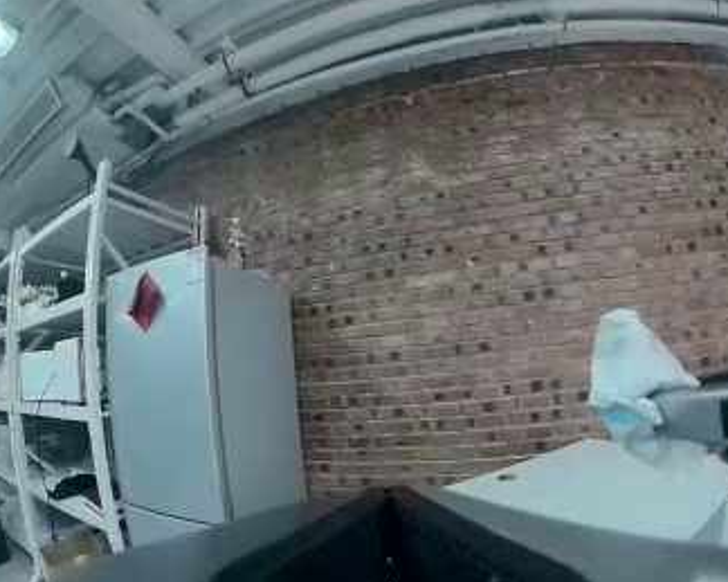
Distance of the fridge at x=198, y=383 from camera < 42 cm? No.
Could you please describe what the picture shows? The picture shows an indoor space with a pale refrigerator beside a white metal shelving unit, a brick wall, exposed ceiling pipes, and a gripper holding a crumpled white and light blue item above a white surface.
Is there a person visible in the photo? No, there is not.
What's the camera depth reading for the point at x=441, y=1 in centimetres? 124 cm.
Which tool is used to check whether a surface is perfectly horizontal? A spirit level.
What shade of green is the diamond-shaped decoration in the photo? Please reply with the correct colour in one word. Red
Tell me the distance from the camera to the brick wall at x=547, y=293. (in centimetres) 117 cm.
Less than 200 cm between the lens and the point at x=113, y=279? Yes.
